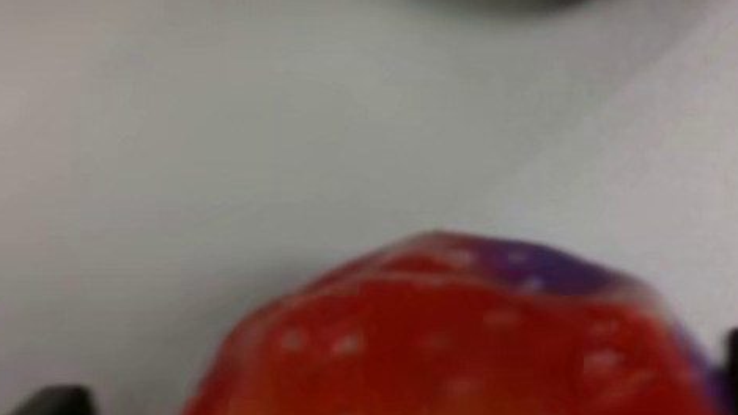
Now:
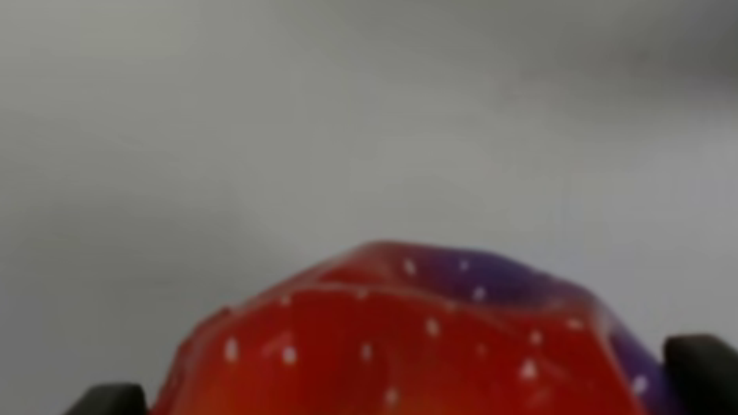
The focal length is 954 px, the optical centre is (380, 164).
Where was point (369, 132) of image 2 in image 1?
out of view
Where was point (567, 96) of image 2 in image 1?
out of view
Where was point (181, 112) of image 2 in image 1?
out of view
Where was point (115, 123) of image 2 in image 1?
out of view
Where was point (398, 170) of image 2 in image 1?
out of view
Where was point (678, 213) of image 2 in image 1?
out of view
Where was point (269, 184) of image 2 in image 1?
out of view
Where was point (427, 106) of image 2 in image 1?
out of view
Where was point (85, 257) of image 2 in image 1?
out of view
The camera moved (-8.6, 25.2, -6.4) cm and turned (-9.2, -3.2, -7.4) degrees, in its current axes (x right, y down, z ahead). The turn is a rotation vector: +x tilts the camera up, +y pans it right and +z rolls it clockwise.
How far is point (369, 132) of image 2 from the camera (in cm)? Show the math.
Same point in image 1: out of view, so can't triangulate
Depth by eye: about 17.6 cm
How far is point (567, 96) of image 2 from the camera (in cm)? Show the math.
Same point in image 1: out of view, so can't triangulate
Depth by eye: about 17.6 cm
